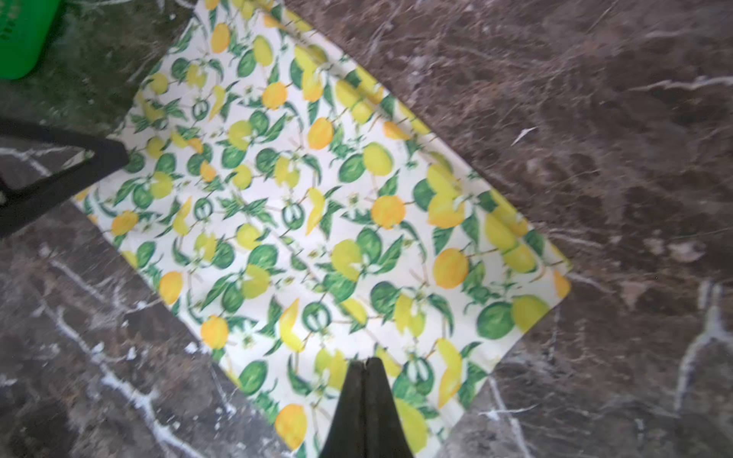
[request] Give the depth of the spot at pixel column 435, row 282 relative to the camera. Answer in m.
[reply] 0.167
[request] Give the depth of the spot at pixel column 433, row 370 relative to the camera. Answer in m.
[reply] 0.165
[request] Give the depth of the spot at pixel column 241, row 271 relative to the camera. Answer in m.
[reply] 0.198
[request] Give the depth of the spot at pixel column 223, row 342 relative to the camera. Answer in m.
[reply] 0.198
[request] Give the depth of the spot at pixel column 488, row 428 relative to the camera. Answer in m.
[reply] 0.161
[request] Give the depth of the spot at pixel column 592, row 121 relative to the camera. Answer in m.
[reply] 0.167
